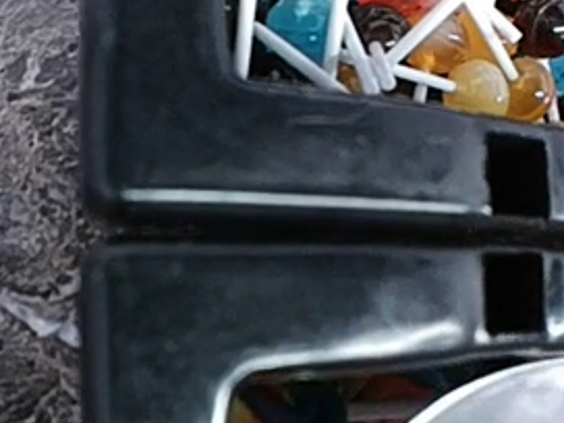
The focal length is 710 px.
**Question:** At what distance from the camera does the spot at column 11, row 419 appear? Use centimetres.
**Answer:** 15.1 cm

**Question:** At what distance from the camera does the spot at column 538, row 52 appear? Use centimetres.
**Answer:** 15.2 cm

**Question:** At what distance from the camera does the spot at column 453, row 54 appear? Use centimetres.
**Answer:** 14.3 cm

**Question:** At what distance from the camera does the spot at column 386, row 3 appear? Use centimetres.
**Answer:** 14.0 cm

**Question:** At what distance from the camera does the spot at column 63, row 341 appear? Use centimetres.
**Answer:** 15.9 cm

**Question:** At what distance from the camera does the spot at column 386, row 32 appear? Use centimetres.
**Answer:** 13.8 cm

